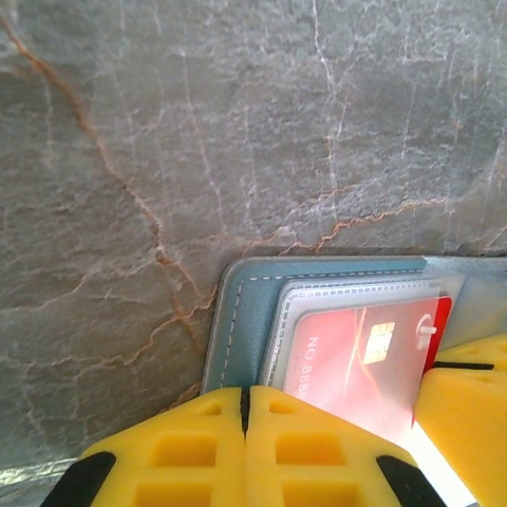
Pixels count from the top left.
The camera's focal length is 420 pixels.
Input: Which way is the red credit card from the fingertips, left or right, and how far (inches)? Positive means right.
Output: +1
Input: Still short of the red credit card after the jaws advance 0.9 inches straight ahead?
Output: Nope
